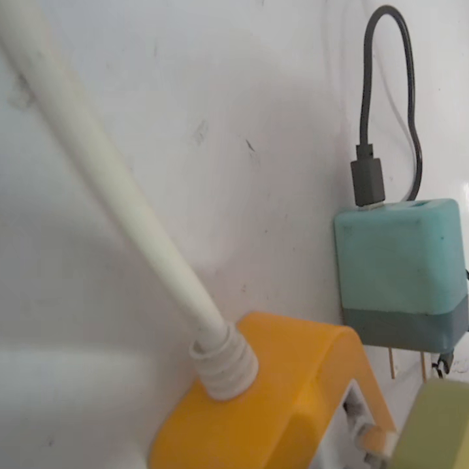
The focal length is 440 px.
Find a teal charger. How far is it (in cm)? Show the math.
Pixel: (399, 242)
Opposite edges: (395, 203), (409, 349)
Apparent size = √((409 − 395)² + (349 − 203)²) = 147 px
Physical size ≈ 5.1 cm
Distance = focal length × physical size ÷ apparent size = 440 × 5.1 ÷ 147 = 15.3 cm
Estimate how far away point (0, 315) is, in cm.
7.4
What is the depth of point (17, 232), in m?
0.08
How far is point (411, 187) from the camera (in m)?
0.23
